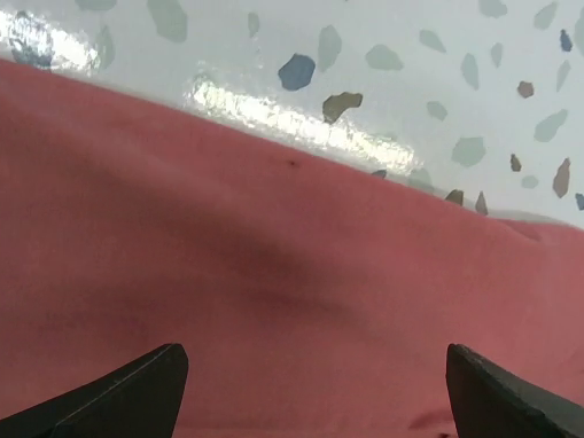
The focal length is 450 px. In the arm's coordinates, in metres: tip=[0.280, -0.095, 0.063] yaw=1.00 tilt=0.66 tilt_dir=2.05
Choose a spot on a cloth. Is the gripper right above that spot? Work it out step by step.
Cloth: at (133, 226)
Where the gripper would land: (273, 301)
Offset right in the image: about -0.052 m
Offset up in the image: about 0.037 m
Image right, in the arm's axes = (cos(yaw), sin(yaw)) = (cos(1.00), sin(1.00)) = (0.540, 0.841)
Image up, in the arm's axes = (-sin(yaw), cos(yaw)) = (-0.841, 0.540)
Move = offset right * image right + offset up * image up = -0.052 * (0.540, 0.841) + 0.037 * (-0.841, 0.540) = (-0.059, -0.024) m
Target = tip + move = (0.280, -0.095) + (-0.059, -0.024) = (0.221, -0.119) m
Distance to move = sqrt((-0.059)^2 + (-0.024)^2) = 0.064 m
Lined up (within 0.02 m)? 0.064 >= 0.02, so no
